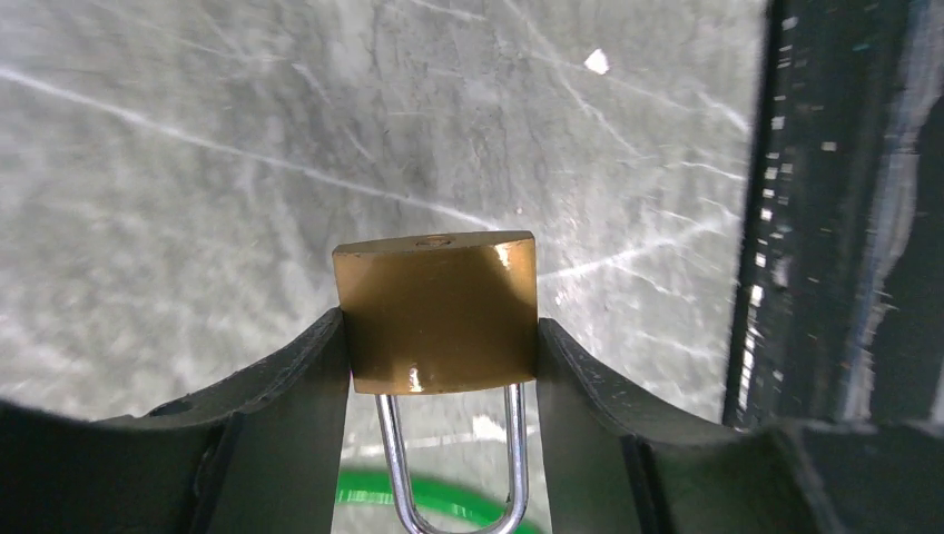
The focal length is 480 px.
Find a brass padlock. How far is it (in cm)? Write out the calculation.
Pixel: (438, 292)
Edges: (356, 390), (527, 381)
Apparent span = √((527 − 356)² + (390 − 381)²) = 171 px
Physical span ≈ 4.9 cm
Distance from the camera = focal length × physical span / apparent span = 480 × 4.9 / 171 = 13.8 cm
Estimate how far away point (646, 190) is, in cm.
21.7
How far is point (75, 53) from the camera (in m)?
0.175
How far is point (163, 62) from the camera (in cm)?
17.9
